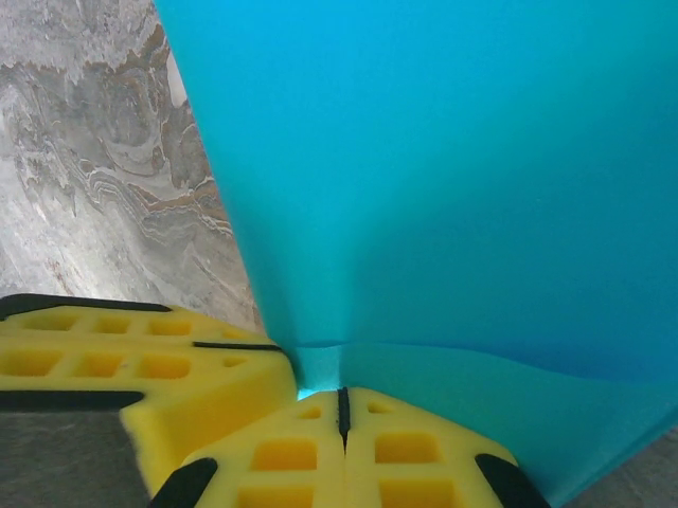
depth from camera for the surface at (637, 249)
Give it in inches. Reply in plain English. Seen from the camera, the surface at (637, 249) lies at a depth of 1.9 inches.
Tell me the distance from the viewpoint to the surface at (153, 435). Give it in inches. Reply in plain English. From where the picture was taken, the surface at (153, 435) is about 2.7 inches away.
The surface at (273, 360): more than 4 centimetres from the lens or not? yes
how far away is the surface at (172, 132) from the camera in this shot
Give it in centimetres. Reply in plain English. The surface at (172, 132) has a depth from the camera of 11.5 centimetres.
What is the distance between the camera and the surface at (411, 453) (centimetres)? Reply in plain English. In this image, the depth of the surface at (411, 453) is roughly 7.2 centimetres.
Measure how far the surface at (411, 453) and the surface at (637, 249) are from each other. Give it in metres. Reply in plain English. The distance of the surface at (411, 453) from the surface at (637, 249) is about 0.048 metres.
